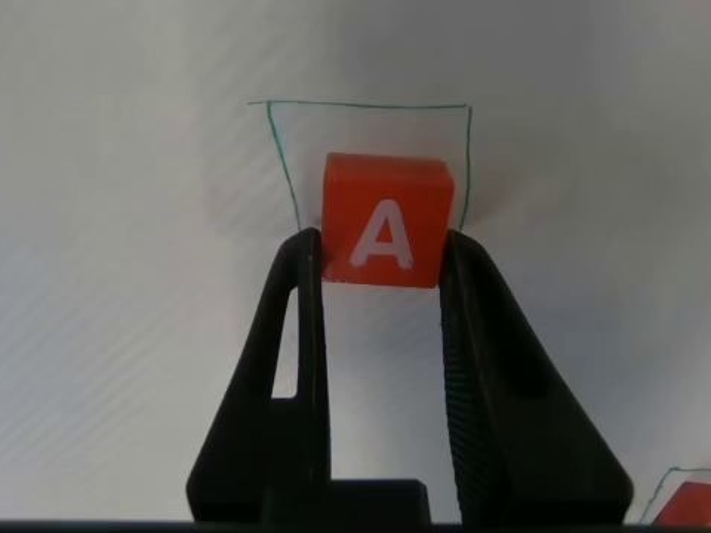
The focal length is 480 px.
The photo places the block at (x=382, y=222) at a depth of 110mm.
Of the two, the spot at (x=554, y=77) and the spot at (x=59, y=298), the one nearest the camera is the spot at (x=554, y=77).
The spot at (x=131, y=246) has a depth from the camera of 131mm.
As the crow flies, the block at (x=382, y=222) to the spot at (x=227, y=157) is 43mm.
The vector from the spot at (x=59, y=298) to the spot at (x=347, y=316) has a length of 86mm.
Between the spot at (x=280, y=171) and the spot at (x=175, y=431), the one that comes first in depth is the spot at (x=280, y=171).
From the lens, the spot at (x=227, y=157) is about 118mm away.
The direct distance between the spot at (x=175, y=431) and the spot at (x=131, y=246) works out to 74mm.
